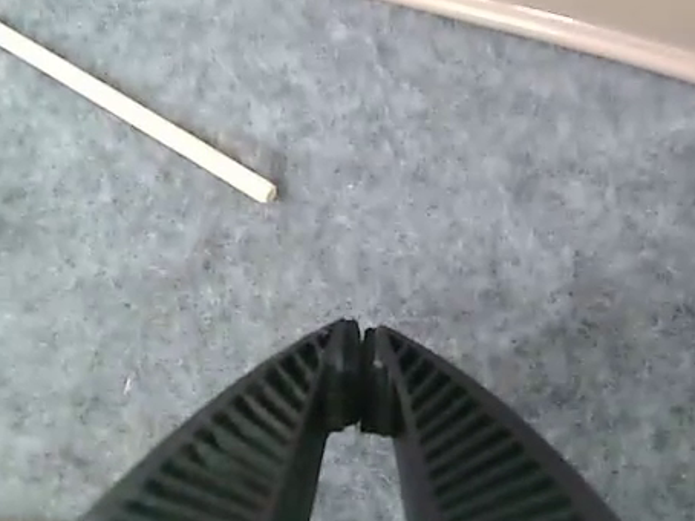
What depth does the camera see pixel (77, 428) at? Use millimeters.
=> 171 mm
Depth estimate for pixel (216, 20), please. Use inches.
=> 7.9 in
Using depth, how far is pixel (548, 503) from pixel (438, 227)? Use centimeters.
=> 9.3 cm
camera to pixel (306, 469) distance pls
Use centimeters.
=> 10.4 cm
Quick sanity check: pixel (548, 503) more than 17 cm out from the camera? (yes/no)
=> no
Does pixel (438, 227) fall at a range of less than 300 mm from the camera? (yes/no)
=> yes
